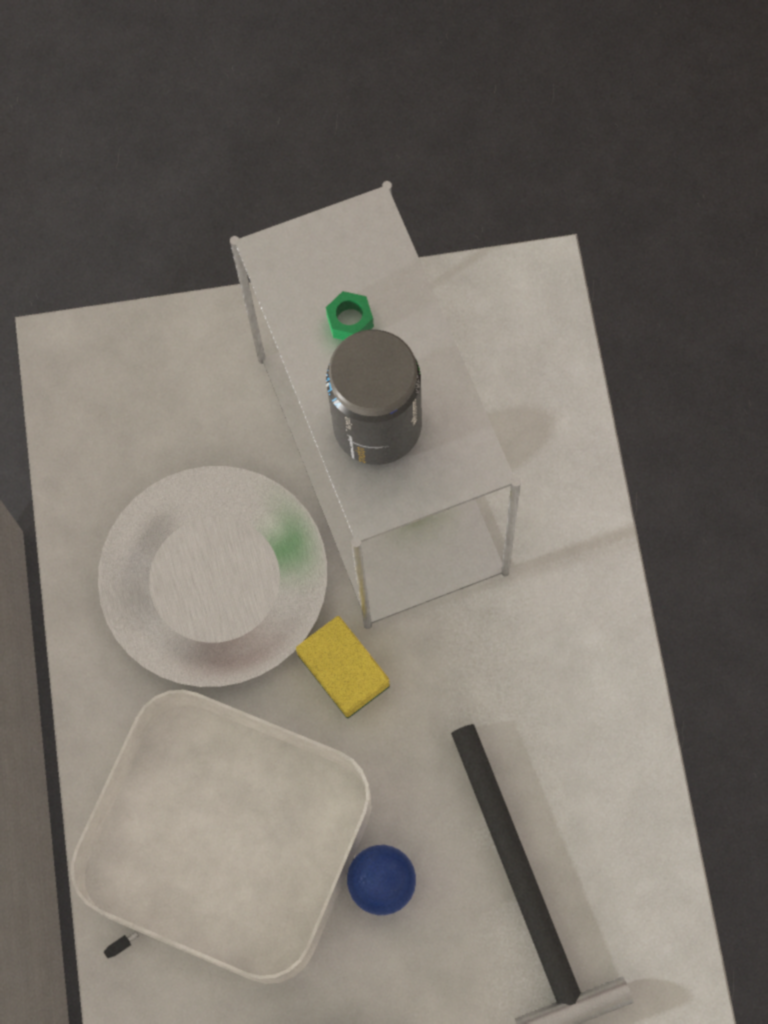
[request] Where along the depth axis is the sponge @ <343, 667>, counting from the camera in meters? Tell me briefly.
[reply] 1.87 meters, roughly.
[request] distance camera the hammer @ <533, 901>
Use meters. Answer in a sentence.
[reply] It's 1.80 meters away.
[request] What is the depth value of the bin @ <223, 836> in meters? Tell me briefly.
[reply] 1.85 meters or so.
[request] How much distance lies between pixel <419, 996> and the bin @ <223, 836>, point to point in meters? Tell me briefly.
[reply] Best guess: 0.25 meters.
